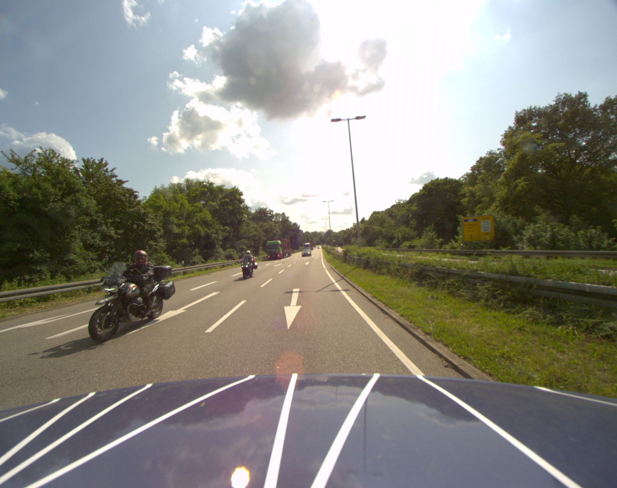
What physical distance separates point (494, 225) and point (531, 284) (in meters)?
25.0

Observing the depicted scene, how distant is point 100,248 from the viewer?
14.7 meters

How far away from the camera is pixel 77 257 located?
1291 cm

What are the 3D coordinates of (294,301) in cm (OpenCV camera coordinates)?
(-50, 187, 773)

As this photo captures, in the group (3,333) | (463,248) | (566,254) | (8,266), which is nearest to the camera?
(3,333)

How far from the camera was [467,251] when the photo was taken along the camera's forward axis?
73.4 ft

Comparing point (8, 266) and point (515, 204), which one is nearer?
point (8, 266)

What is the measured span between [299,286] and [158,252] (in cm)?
1703

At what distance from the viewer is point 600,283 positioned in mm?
3647

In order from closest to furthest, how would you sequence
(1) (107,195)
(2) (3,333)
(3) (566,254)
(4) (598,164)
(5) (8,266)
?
(2) (3,333)
(5) (8,266)
(3) (566,254)
(1) (107,195)
(4) (598,164)

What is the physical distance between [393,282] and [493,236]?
1912 cm

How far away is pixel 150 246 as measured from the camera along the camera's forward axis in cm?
1979

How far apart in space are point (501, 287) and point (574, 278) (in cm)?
97

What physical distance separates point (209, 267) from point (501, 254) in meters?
23.5

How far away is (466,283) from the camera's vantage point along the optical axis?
6.06 m

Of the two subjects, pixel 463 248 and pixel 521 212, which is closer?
pixel 463 248

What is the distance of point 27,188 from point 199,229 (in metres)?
16.8

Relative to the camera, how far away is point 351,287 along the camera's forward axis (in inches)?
382

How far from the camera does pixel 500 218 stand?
23.1 m

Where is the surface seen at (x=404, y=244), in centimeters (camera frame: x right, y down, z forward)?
(1784, 26, 4659)

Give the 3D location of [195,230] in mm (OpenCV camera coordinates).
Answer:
(-15926, -1871, 33077)

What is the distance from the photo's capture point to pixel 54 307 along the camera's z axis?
817 centimetres

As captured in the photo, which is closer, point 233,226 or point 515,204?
point 515,204
